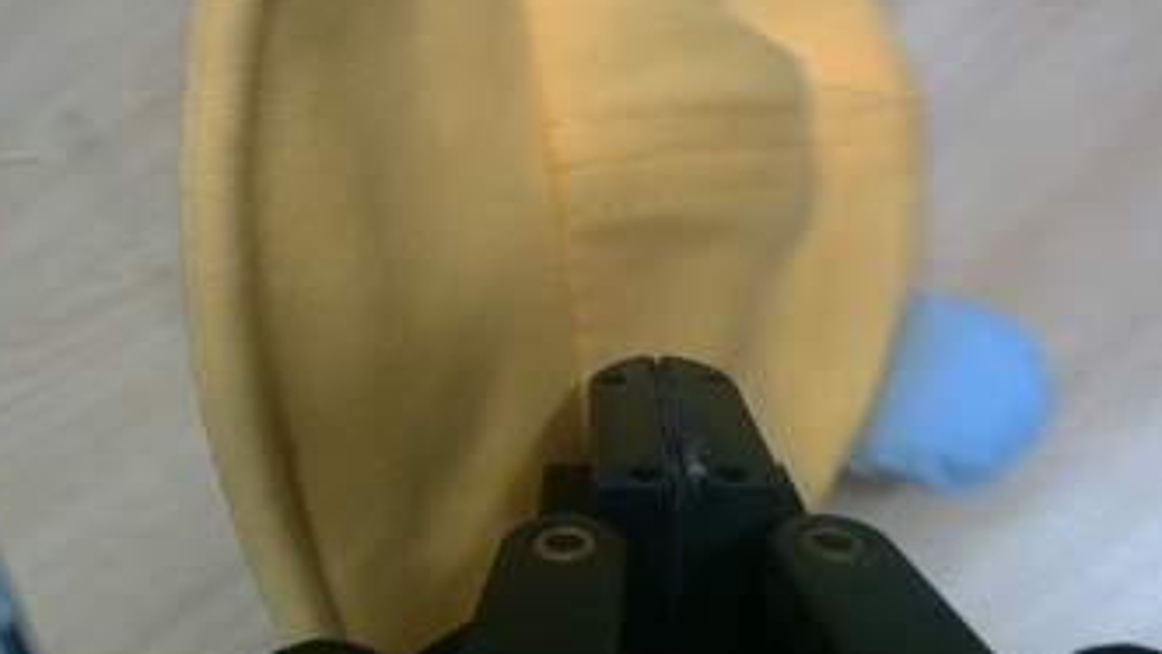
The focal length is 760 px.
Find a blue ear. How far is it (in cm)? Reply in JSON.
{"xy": [964, 407], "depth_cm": 15.8}
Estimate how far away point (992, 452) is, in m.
0.157
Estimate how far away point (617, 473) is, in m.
0.084
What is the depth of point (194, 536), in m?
0.196
